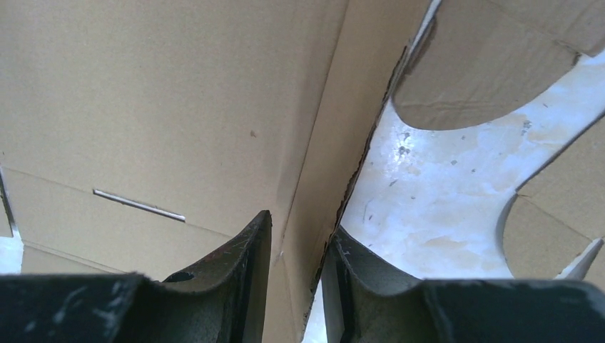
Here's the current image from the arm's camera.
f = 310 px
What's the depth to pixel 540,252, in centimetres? 15.6 cm
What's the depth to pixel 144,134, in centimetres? 16.4 cm
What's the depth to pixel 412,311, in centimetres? 3.8 cm
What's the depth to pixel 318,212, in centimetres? 16.5 cm
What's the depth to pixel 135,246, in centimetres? 20.5 cm
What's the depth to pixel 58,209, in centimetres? 20.1 cm
